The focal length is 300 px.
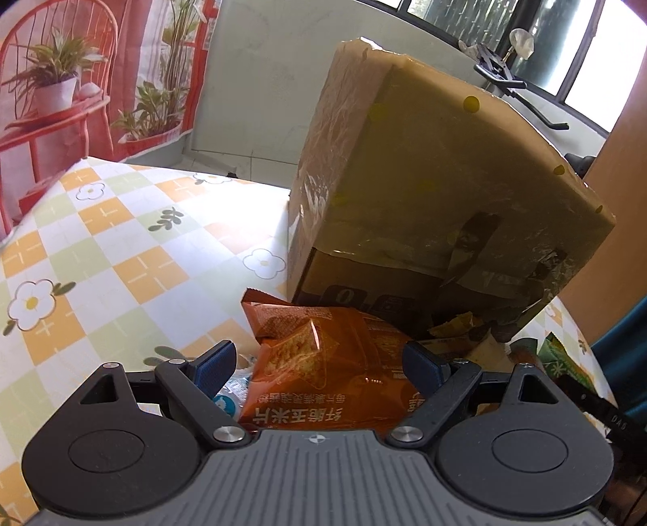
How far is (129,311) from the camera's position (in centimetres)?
18.2

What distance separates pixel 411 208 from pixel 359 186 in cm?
3.3

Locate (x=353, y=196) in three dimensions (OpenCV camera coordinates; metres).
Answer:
(0.016, -0.040, 0.155)

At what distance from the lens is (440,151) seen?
0.444ft

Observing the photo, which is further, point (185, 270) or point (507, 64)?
point (507, 64)

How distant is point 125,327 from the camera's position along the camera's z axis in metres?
0.173

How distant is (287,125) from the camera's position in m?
1.280

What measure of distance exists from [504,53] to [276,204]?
1.712m

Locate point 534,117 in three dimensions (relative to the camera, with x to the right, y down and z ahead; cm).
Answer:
(91.8, -66.7, 93.3)

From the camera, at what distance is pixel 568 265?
0.669 ft

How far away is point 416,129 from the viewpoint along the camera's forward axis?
0.128 metres

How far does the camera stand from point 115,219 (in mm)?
235

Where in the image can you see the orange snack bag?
(324,364)

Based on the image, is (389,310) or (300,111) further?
(300,111)

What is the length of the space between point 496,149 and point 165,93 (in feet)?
3.335

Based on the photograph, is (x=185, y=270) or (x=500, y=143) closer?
(x=500, y=143)

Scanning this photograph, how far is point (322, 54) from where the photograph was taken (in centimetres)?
105.2

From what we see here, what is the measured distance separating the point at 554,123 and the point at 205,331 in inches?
54.40
